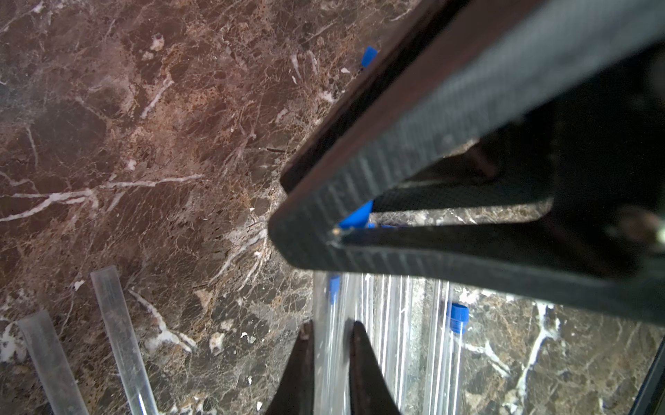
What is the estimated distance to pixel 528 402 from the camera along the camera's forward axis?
203 millimetres

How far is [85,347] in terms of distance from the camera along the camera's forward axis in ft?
0.616

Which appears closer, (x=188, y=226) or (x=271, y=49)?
(x=188, y=226)

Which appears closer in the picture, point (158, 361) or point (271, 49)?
point (158, 361)

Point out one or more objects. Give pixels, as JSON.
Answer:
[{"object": "test tube", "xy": [328, 359]}]

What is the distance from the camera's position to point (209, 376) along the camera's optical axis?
190 millimetres

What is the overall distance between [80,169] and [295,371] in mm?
255

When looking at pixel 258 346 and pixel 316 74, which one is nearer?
pixel 258 346

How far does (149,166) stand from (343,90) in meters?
0.188

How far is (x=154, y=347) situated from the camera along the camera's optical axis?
19.1cm

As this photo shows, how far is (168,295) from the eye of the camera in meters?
0.195

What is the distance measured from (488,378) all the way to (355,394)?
212mm

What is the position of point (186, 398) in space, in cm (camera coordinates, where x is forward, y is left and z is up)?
(18.8, 11.3, -14.9)

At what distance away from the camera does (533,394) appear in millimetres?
204

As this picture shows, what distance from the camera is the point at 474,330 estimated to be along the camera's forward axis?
0.678 feet

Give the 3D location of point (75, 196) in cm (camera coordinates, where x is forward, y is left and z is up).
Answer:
(19.9, 21.6, 0.4)

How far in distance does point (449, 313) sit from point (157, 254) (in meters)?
0.258

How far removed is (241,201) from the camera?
20.7 cm
